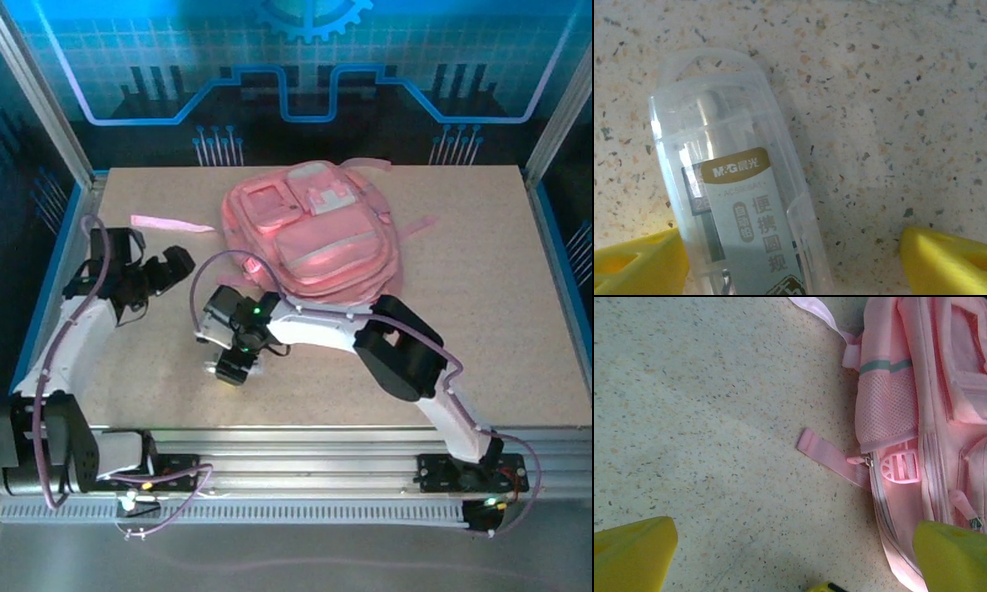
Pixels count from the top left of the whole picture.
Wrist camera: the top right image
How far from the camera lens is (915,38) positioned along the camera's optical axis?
89 mm

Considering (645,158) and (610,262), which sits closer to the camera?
(610,262)

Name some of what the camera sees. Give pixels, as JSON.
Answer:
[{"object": "clear plastic case", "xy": [741, 184]}]

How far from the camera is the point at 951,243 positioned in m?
0.073

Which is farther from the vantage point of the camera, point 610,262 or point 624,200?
point 624,200

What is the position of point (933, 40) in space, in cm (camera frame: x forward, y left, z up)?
(8.9, -5.3, 4.1)

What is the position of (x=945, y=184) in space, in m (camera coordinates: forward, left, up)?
(0.092, -0.059, -0.013)

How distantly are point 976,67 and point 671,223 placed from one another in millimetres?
132

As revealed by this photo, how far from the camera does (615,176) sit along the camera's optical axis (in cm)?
9.5

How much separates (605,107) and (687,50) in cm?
4.0

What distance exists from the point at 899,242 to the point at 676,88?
0.335ft

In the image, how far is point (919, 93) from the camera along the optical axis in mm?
91

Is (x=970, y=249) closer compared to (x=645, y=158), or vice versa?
(x=970, y=249)

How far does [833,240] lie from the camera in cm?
9.4

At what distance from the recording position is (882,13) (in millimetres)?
89

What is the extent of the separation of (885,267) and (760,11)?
11.1 cm

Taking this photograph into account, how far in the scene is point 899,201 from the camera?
0.305 feet

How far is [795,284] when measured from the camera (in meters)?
0.079
